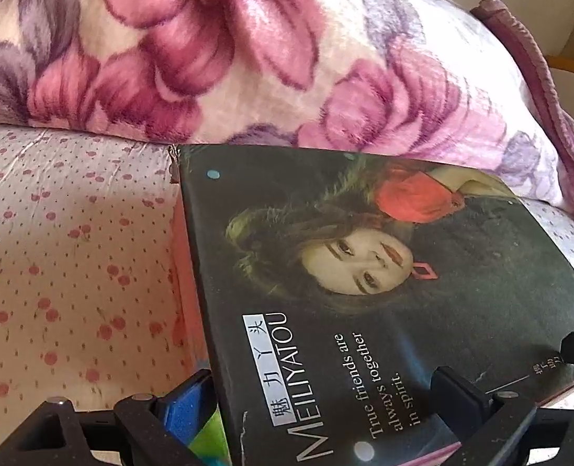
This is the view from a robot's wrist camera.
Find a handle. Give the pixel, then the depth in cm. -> No handle in this image.
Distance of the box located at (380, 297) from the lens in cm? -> About 16.7 cm.
